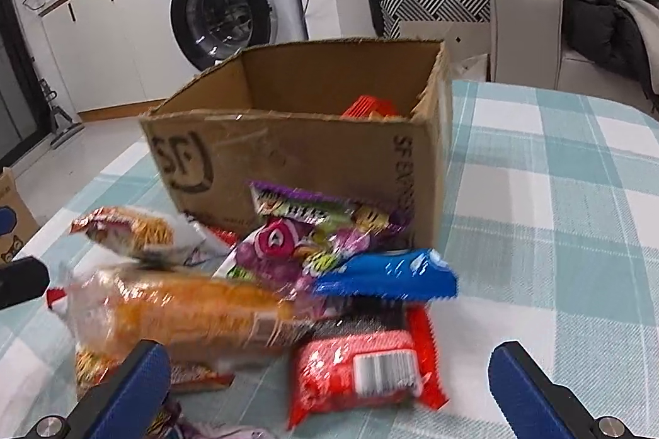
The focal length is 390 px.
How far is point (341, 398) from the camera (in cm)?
16.0
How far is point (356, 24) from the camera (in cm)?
148.0
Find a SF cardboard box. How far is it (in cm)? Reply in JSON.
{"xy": [261, 116], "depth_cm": 19.4}
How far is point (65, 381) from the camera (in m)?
0.198
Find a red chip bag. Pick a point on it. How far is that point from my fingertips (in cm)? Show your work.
Where the fingertips would meet: at (333, 344), depth ≈ 12.9 cm
Red chip bag: at (376, 354), depth ≈ 16.5 cm
Forward = object depth - fingertip depth = 16.5 - 12.9 = 3.6 cm
Right of the fingertips ≈ 1.9 cm
Down from the fingertips ≈ 1.5 cm
Straight-line distance = sqrt(forward^2 + right^2 + down^2) = sqrt(3.6^2 + 1.9^2 + 1.5^2) = 4.3 cm
